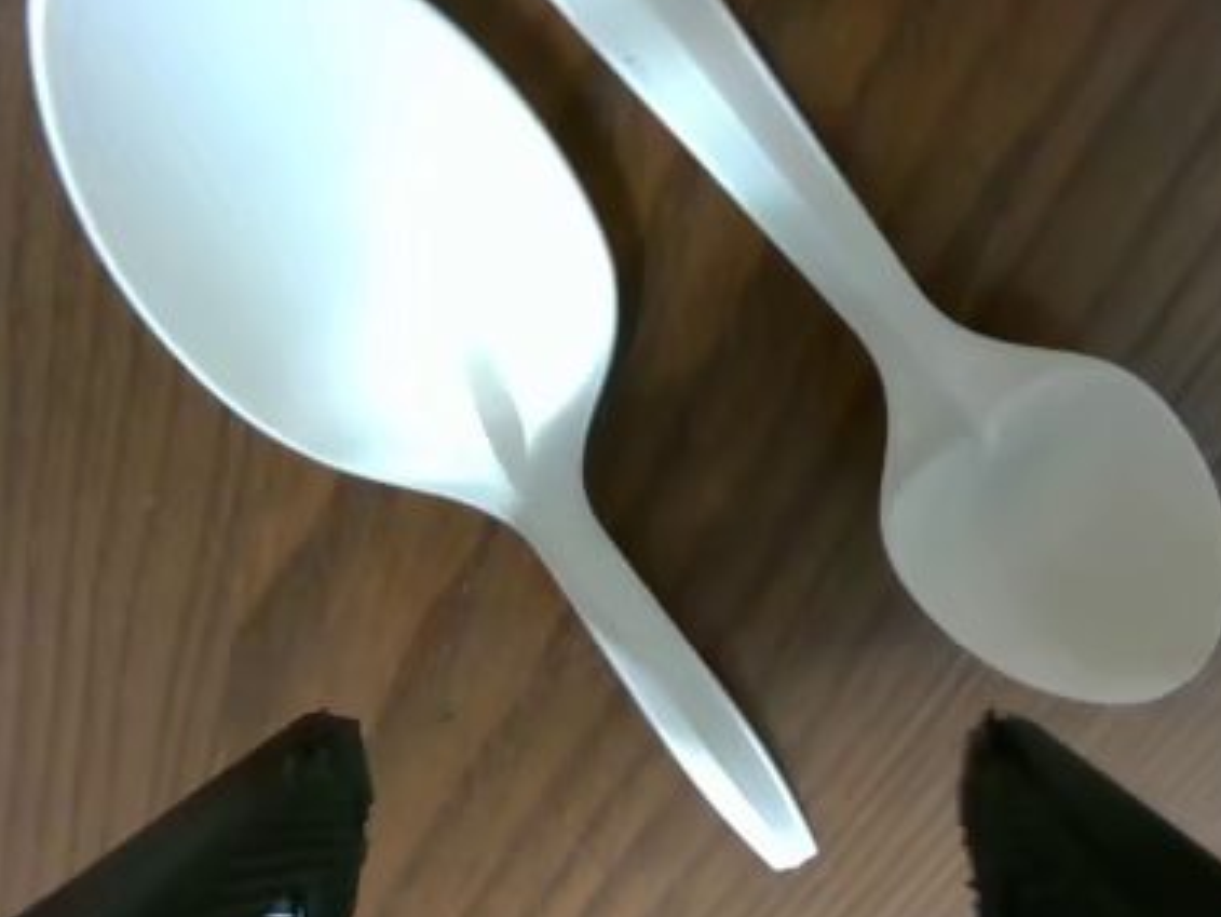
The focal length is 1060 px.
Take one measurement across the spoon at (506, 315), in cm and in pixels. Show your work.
True span ≈ 3.5 cm
Edge pixels: (352, 470), (594, 227)
Apparent span = sqrt((594 - 352)^2 + (470 - 227)^2) = 343 px
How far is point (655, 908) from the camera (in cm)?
18.0
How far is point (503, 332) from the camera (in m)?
0.101
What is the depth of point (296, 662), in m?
0.129
